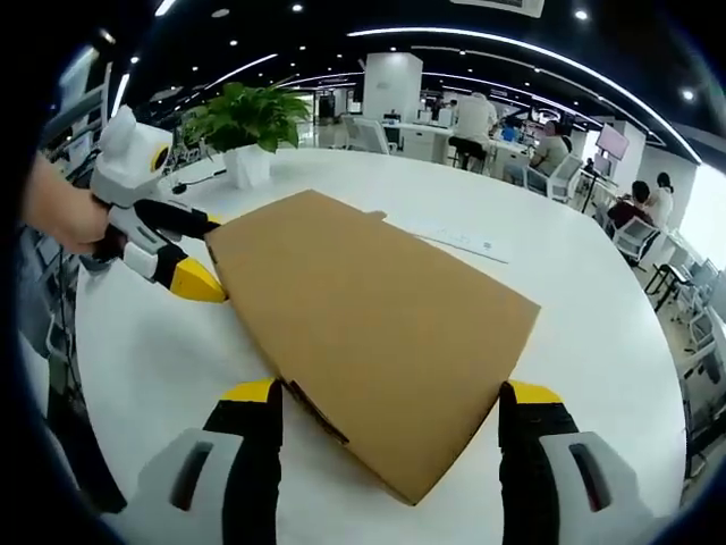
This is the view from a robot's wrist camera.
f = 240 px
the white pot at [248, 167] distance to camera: 22 inches
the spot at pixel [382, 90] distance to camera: 158 inches
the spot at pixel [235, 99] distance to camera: 16 inches
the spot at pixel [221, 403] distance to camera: 3 inches
